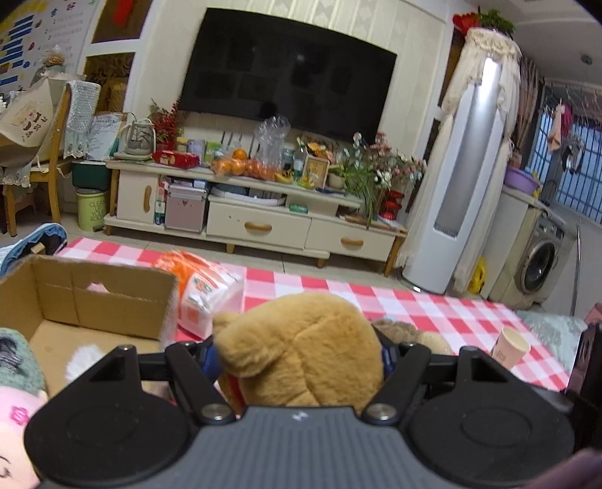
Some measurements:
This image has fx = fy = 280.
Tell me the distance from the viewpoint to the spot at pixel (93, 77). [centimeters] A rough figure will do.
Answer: About 109 centimeters from the camera.
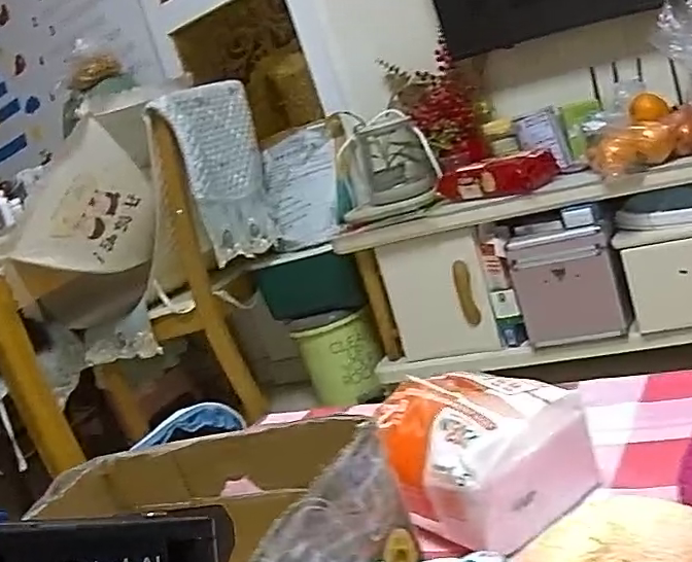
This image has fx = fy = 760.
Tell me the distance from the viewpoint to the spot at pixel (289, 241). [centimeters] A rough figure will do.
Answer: About 194 centimeters from the camera.
